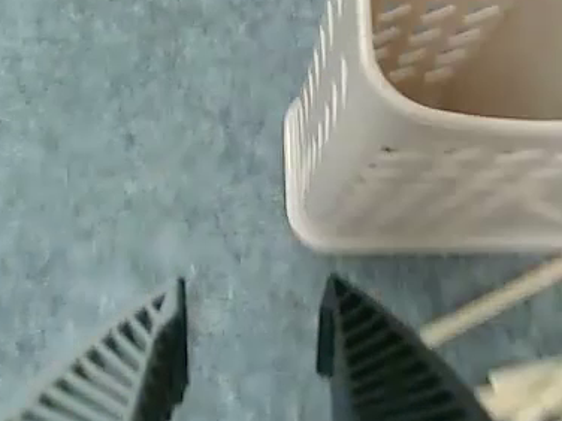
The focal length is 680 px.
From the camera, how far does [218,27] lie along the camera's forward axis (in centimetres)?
28.8

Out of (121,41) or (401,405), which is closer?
(401,405)

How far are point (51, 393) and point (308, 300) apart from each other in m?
0.18

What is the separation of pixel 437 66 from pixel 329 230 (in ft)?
0.24

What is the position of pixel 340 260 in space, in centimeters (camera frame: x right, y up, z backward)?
(2.4, -2.0, -27.4)

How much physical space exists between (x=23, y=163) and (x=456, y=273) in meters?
0.18

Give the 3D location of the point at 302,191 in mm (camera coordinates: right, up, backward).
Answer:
(8, 7, -249)

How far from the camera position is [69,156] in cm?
26.7

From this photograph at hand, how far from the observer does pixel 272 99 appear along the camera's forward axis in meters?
0.29

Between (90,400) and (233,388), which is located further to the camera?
(233,388)

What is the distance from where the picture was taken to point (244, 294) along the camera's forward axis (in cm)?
27.2

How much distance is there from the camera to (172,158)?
0.915 ft

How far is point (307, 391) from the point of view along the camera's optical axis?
266 mm

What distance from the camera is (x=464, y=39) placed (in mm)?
236

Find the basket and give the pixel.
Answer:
[459,176]

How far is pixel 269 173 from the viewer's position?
11.12 inches

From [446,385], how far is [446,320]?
0.18 m
